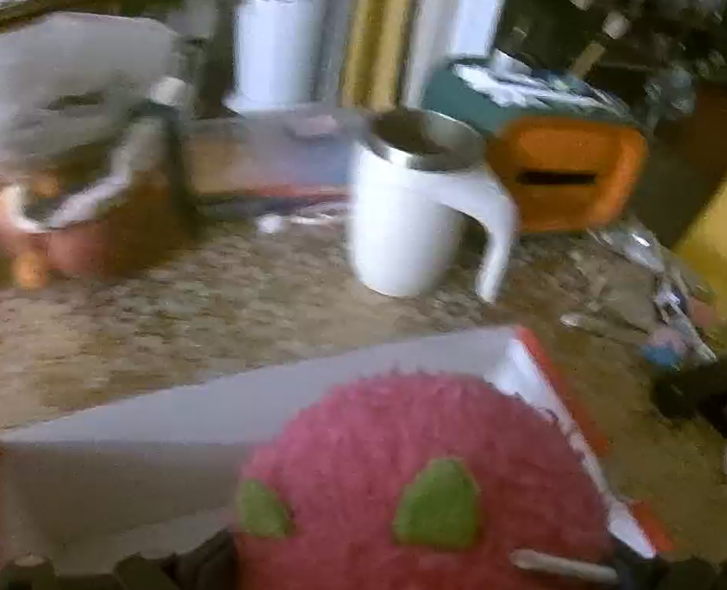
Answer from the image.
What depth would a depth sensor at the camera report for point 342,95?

170.2 centimeters

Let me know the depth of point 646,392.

43.1 centimeters

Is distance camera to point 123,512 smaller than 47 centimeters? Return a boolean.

true

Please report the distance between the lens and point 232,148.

55.0 centimeters

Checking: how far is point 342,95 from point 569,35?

121.6 centimeters

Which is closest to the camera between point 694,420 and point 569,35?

point 694,420

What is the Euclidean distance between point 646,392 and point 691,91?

249.7 centimeters

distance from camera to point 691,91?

229.7 centimeters

